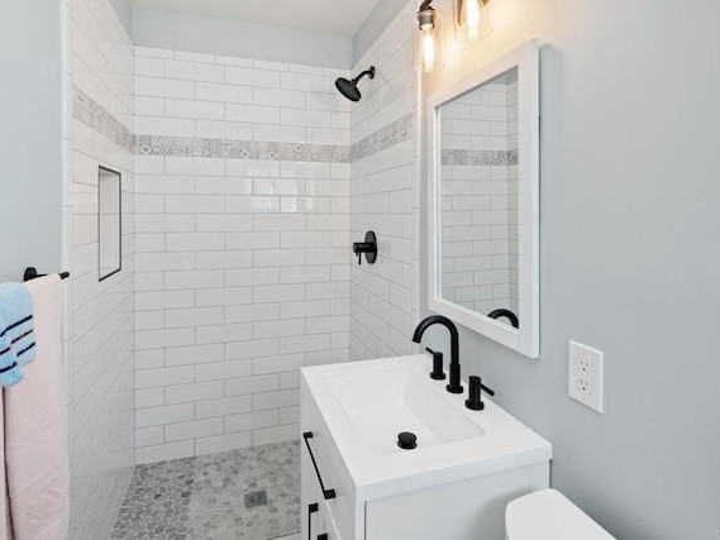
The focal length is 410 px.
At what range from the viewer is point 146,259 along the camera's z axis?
2.32 metres

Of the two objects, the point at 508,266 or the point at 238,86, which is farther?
the point at 238,86

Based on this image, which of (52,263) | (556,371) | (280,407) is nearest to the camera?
(556,371)

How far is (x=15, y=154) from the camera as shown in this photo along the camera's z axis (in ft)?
3.44

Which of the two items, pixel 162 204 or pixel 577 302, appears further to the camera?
pixel 162 204

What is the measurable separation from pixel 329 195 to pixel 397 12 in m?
1.09

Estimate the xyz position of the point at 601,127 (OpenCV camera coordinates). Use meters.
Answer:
(0.53, -0.31, 0.90)

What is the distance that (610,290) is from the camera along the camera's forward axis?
35.1 inches

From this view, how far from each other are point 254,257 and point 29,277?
146 cm

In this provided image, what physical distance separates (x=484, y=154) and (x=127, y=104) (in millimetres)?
1868

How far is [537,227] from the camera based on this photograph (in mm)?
1078

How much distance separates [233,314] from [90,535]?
4.03ft

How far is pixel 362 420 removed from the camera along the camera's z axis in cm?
139

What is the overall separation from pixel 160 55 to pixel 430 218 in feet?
6.05

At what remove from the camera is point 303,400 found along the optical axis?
147 centimetres

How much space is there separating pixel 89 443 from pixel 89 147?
1167 mm

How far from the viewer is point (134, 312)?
2314mm

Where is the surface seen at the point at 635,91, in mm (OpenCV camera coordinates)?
(553, -358, 828)

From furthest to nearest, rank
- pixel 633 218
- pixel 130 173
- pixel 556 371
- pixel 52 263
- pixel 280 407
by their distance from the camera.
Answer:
1. pixel 280 407
2. pixel 130 173
3. pixel 52 263
4. pixel 556 371
5. pixel 633 218

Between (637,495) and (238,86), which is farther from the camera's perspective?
(238,86)

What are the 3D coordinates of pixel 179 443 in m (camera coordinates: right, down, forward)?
(-1.09, 1.04, 2.42)

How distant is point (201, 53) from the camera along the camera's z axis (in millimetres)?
2349

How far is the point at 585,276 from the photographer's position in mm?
954
